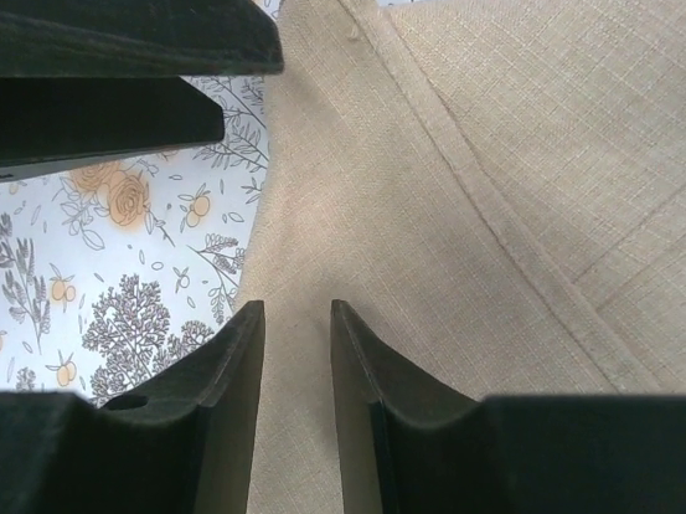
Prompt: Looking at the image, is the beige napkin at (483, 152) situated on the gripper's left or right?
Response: right

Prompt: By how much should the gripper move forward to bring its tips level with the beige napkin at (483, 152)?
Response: ~1.9 inches

